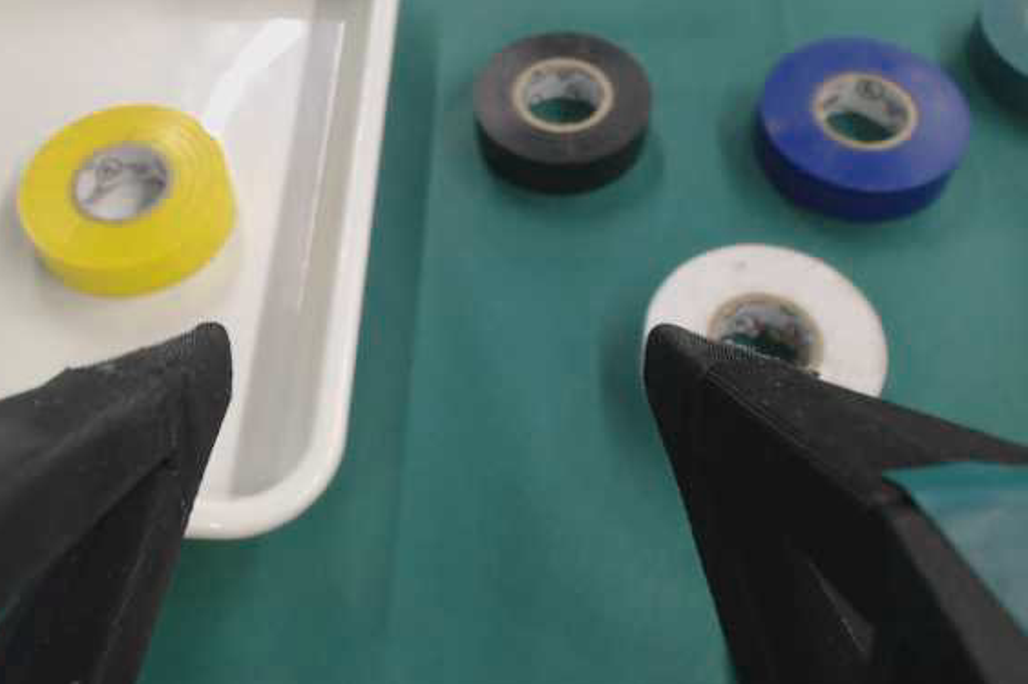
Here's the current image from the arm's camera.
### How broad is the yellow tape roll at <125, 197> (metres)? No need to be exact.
0.07

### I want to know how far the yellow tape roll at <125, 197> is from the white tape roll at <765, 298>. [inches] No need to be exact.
9

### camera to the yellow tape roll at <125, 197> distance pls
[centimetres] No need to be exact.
43

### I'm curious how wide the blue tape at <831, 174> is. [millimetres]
72

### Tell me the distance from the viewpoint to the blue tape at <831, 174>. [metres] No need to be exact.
0.41

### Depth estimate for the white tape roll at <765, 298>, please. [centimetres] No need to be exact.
39

